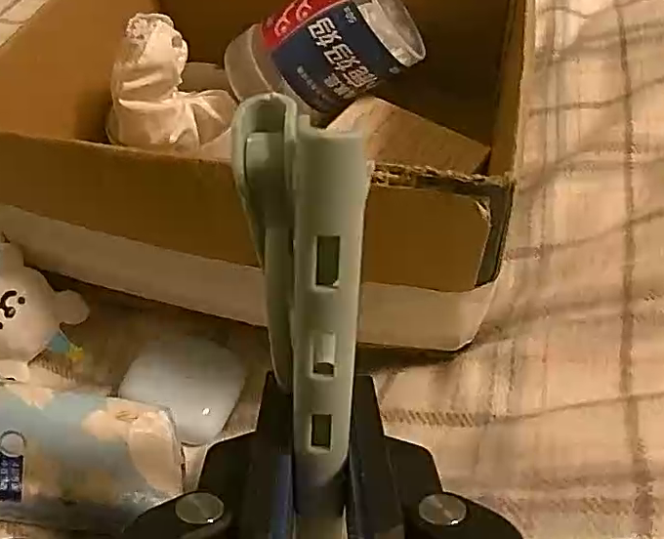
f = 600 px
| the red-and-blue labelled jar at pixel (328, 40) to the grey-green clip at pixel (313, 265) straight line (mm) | 220 |
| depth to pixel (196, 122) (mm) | 293 |
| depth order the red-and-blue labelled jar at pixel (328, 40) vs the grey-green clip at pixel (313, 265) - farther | red-and-blue labelled jar |
